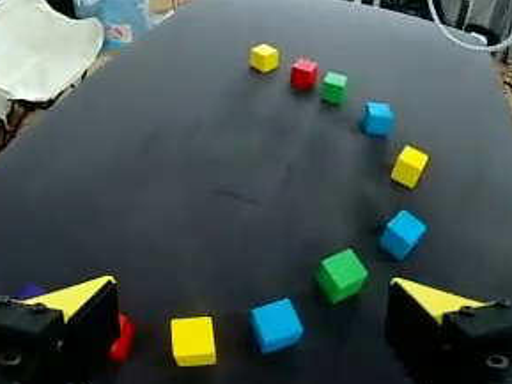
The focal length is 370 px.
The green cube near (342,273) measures 3.8 centimetres across.
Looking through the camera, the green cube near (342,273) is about 28.7 centimetres away.
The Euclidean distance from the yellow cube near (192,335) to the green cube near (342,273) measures 12.9 centimetres.
